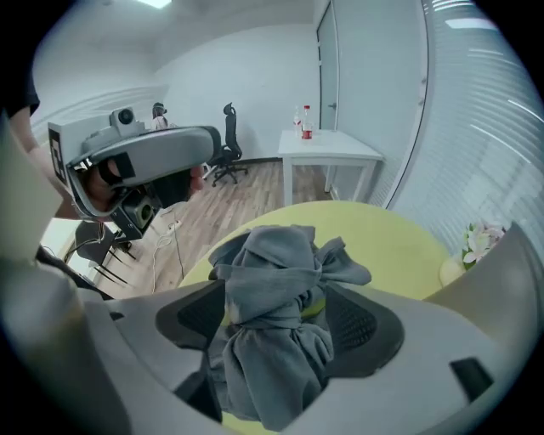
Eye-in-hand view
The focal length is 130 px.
At what distance from the camera does the point at (192,110) appear?
A) 4 feet
B) 6 feet
C) 3 feet
Answer:
B)
In this picture, how far from the camera is the point at (378,156)?
A) 1 foot
B) 2 feet
Answer:
B)
Say how far the point at (246,119) is from the point at (325,229).
A) 6 feet
B) 19 feet
C) 8 feet
D) 13 feet
Answer:
C)
